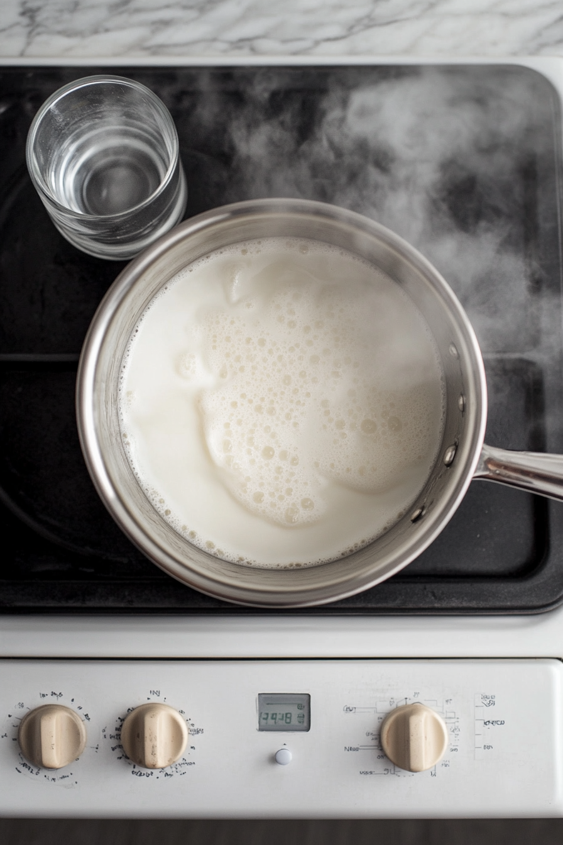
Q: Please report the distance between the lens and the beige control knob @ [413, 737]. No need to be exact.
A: About 44cm.
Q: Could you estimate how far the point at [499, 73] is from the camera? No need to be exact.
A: About 50cm.
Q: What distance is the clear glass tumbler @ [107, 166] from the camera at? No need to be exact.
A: About 50cm.
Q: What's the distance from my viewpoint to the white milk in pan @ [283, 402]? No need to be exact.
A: About 48cm.
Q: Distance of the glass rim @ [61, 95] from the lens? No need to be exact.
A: About 48cm.
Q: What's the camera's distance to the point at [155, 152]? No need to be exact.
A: About 50cm.
